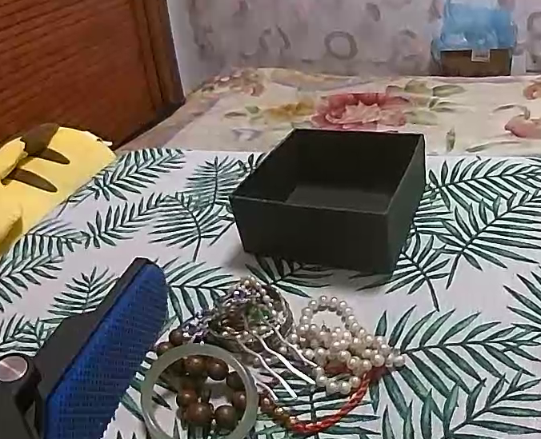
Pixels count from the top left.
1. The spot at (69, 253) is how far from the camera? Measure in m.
Maybe 0.462 meters.
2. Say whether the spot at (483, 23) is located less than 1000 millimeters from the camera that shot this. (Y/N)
N.
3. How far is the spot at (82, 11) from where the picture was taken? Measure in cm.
It's roughly 116.9 centimeters from the lens.
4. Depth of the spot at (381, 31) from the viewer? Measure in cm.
208.9 centimeters, roughly.
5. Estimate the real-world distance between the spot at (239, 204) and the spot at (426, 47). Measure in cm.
198.2 centimeters
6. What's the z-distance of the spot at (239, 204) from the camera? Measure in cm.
38.3 centimeters.
